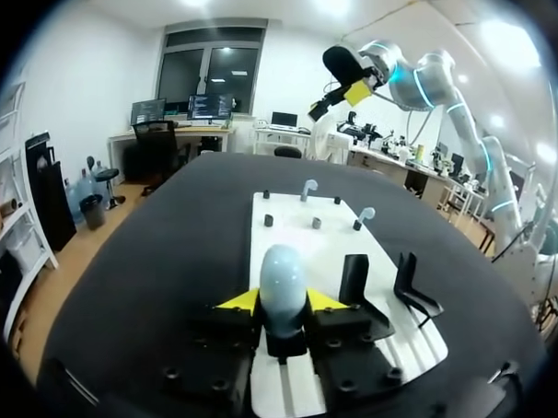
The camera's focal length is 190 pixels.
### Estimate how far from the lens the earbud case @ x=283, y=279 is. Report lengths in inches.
3 inches, roughly.

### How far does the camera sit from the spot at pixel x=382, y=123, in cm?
241 centimeters or so.

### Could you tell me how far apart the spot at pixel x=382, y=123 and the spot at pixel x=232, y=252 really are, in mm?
About 3039 millimeters apart.

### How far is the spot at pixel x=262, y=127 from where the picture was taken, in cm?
Its depth is about 209 centimeters.

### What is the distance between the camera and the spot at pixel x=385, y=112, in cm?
Maybe 233 centimeters.

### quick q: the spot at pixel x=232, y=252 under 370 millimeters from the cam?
yes

